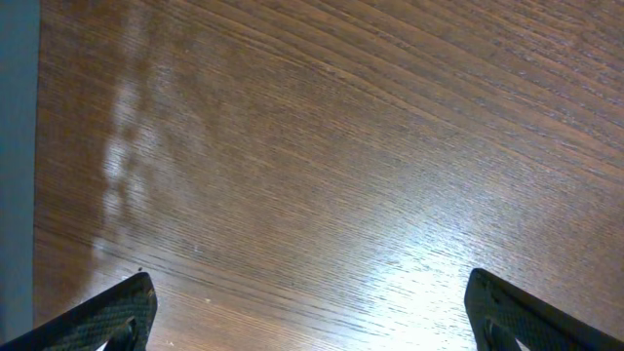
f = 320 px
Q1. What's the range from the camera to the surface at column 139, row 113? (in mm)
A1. 173 millimetres

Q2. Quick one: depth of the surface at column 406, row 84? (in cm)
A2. 15.4 centimetres

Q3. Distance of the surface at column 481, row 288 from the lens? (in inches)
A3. 3.4 inches

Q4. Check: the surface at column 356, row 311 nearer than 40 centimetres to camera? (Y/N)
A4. Y

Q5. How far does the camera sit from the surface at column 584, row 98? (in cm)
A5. 14.9 centimetres

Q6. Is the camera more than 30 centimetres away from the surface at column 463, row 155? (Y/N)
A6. N

